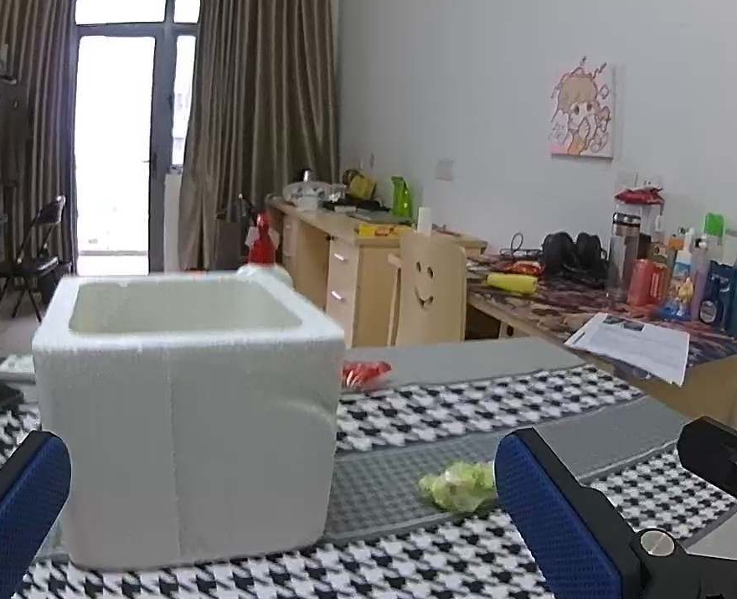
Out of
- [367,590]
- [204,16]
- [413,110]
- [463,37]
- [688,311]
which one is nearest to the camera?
[367,590]

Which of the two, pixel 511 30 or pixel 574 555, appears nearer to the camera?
pixel 574 555

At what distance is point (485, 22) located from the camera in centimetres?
190.3

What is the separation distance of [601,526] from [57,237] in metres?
3.88

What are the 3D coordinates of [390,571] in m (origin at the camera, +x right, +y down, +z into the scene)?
(0.021, 0.184, 0.316)

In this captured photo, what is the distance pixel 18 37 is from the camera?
2703 millimetres

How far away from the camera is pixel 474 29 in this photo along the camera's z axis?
199.5cm

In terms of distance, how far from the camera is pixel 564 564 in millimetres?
80

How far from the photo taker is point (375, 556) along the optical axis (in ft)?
1.08

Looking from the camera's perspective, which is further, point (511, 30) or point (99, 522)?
point (511, 30)

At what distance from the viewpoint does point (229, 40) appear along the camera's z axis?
10.829 feet

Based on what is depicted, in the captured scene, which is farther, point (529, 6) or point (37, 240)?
point (37, 240)

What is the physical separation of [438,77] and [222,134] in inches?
70.15

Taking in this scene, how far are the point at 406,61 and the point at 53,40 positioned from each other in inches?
98.58

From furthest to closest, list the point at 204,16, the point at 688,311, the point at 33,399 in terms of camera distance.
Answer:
1. the point at 204,16
2. the point at 688,311
3. the point at 33,399

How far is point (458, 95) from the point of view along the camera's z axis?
7.143ft

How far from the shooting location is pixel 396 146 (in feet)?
9.28

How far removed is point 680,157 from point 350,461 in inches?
47.97

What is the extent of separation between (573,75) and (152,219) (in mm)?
3120

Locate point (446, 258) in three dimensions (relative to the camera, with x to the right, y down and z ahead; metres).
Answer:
(0.181, -0.092, 1.173)

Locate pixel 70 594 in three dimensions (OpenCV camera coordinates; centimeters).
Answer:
(-17.3, 18.6, 24.0)

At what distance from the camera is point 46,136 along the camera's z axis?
2988 mm

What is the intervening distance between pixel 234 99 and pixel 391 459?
136.80 inches
